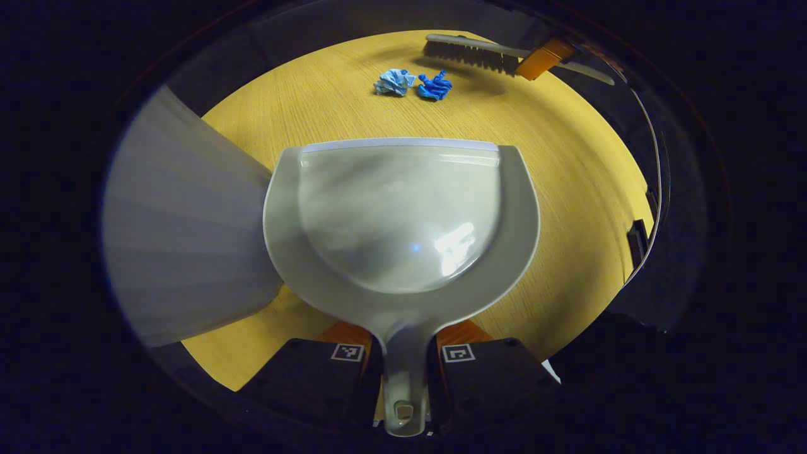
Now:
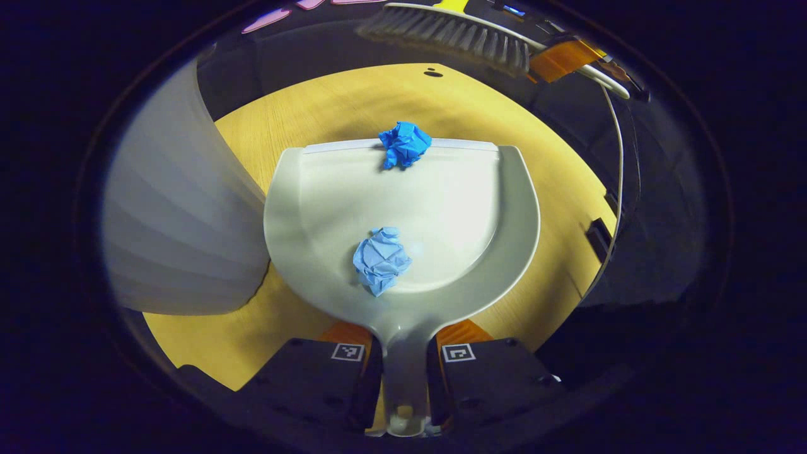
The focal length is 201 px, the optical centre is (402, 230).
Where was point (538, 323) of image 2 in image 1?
[553, 326]
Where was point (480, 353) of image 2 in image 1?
on the gripper
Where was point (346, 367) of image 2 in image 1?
on the gripper
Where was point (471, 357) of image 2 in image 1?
on the gripper
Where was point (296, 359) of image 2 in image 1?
on the gripper
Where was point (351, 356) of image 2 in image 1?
on the gripper
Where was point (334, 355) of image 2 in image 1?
on the gripper
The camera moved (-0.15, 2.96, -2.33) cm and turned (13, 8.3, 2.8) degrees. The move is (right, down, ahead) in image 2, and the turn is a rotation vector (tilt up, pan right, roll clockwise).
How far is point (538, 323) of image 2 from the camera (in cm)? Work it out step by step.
Match in image 1: (553, 326)
Lens distortion: too large to triangulate
Depth ≈ 18.1 cm
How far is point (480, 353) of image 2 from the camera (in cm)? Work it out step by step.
Match in image 1: it moves with the camera, so can't triangulate
Depth ≈ 7.1 cm
